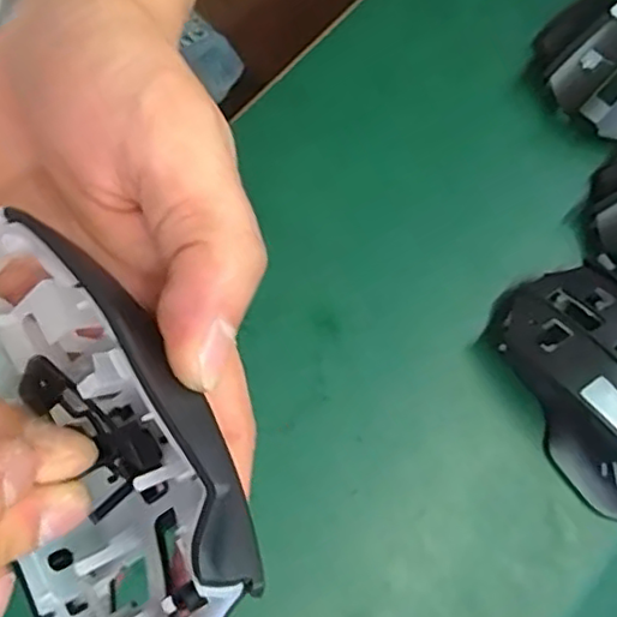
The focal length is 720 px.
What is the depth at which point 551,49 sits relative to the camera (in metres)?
0.38

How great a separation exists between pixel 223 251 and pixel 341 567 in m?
0.18

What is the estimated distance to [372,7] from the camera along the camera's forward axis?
377mm

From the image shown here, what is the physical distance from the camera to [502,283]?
0.34m

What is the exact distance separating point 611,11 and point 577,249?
0.11 metres

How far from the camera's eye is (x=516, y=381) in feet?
1.10

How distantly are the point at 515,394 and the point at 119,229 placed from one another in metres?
0.22

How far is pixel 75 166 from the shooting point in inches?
6.77

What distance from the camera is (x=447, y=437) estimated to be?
32.4cm

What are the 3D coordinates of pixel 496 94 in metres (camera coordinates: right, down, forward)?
(0.094, -0.108, 0.372)

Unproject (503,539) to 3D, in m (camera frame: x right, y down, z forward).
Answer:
(0.080, 0.096, 0.314)

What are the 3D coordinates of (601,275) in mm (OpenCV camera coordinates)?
(128, -15, 332)

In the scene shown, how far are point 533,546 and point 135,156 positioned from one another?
0.24 meters

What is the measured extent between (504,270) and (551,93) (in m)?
0.10

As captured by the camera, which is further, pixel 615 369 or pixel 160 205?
pixel 615 369

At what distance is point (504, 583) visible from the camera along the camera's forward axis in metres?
0.31

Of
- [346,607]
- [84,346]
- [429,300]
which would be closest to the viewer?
[84,346]

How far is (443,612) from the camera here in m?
0.30

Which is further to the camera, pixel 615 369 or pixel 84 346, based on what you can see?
pixel 615 369

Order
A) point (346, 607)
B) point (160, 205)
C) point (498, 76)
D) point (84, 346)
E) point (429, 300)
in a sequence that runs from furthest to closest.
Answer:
point (498, 76)
point (429, 300)
point (346, 607)
point (84, 346)
point (160, 205)

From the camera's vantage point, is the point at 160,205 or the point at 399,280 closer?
the point at 160,205

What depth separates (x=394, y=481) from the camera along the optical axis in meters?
0.32

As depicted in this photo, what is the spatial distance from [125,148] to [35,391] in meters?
0.07
